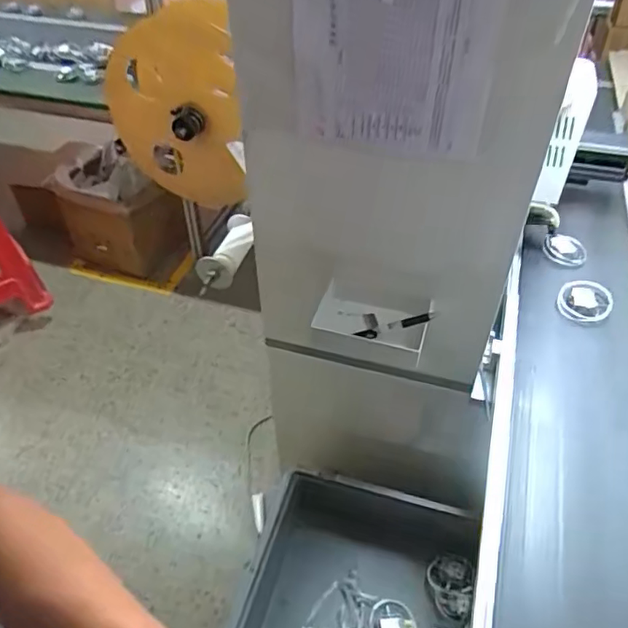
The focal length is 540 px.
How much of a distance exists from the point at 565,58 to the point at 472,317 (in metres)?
0.358

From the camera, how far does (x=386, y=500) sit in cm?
96.2

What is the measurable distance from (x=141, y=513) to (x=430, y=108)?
1.307 m

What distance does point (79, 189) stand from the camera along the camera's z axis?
1.982m

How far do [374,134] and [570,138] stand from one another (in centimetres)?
42.3

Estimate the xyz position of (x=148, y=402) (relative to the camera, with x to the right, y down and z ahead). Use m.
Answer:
(-0.531, 0.285, 1.751)

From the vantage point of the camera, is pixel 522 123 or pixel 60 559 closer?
pixel 60 559

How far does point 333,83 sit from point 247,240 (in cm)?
66.5

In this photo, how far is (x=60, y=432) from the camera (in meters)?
1.635

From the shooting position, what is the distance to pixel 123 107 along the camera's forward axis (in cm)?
110.2

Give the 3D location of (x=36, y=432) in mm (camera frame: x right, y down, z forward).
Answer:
(-830, 354, 1631)

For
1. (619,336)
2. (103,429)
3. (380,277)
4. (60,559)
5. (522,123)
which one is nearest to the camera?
(60,559)

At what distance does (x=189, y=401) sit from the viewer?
1752 mm

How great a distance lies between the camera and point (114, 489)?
1523 millimetres

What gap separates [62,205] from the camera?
2052 millimetres

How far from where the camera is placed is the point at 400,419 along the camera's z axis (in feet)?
3.300

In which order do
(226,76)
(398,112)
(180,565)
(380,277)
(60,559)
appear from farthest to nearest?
(180,565) → (226,76) → (380,277) → (398,112) → (60,559)

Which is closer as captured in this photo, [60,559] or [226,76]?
[60,559]

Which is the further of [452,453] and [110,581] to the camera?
[452,453]

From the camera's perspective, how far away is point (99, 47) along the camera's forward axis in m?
1.853

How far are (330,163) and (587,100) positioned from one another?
43.9 centimetres

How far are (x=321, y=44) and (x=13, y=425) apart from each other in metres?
1.537

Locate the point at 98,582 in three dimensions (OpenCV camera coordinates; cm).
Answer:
(-17.0, 21.2, 43.0)
